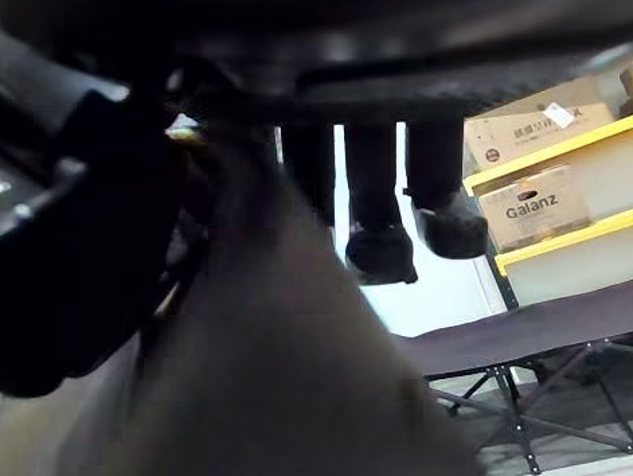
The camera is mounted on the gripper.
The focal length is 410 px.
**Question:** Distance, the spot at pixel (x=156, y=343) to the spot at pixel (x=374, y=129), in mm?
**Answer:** 75 mm.

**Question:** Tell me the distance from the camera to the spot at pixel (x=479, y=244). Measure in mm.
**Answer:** 124 mm.

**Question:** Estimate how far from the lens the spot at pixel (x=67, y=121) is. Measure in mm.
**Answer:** 57 mm.

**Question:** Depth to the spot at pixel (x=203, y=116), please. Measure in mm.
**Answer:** 66 mm.

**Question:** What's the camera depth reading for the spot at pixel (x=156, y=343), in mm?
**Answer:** 72 mm.

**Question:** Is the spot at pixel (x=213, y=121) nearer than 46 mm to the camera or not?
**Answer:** No.

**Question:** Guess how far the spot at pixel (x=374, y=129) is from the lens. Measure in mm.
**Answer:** 109 mm.

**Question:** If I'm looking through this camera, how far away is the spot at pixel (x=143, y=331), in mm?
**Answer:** 76 mm.

